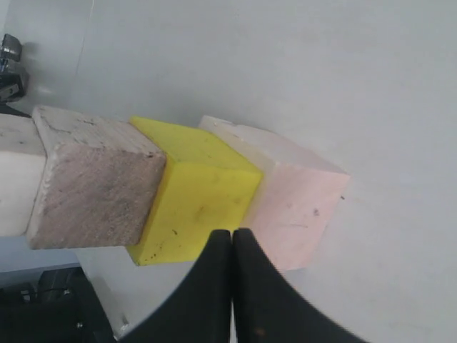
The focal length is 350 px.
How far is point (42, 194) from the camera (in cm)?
14.2
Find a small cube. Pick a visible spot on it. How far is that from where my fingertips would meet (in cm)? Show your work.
Where the fingertips would meet: pixel (231, 256), depth: about 12.0 cm
Small cube: pixel (103, 169), depth: about 15.1 cm
Ahead = object depth - fingertip depth = 15.1 - 12.0 = 3.1 cm
Right of the fingertips: about -5.4 cm
Down from the fingertips: about -2.8 cm
Straight-line distance = sqrt(ahead^2 + right^2 + down^2) = sqrt(3.1^2 + (-5.4)^2 + (-2.8)^2) = 6.8 cm
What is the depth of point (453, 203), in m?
0.197
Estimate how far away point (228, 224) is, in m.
0.202
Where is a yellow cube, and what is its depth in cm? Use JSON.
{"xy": [210, 182], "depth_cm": 18.1}
